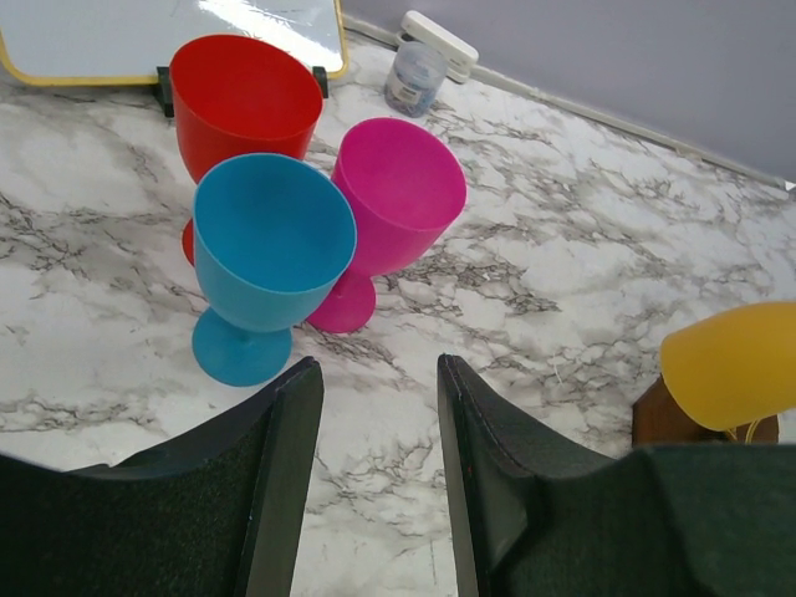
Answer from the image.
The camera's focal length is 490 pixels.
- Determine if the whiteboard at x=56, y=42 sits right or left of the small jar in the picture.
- Left.
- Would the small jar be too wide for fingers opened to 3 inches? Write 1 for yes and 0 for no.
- 0
